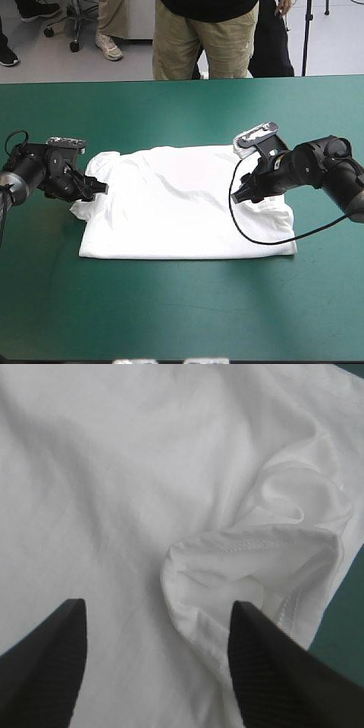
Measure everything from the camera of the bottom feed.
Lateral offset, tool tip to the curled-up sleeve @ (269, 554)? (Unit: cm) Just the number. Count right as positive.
6.7

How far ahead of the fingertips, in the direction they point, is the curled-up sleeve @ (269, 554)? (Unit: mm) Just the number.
99

